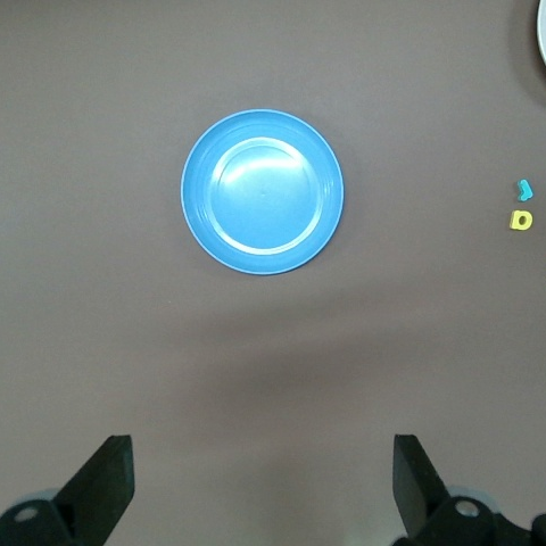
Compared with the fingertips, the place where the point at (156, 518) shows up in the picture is lower.
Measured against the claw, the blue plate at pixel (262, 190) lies left.
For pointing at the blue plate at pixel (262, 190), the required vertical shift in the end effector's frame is up.
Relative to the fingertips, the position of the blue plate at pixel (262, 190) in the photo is higher.
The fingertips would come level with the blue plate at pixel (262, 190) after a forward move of 40.2 cm.
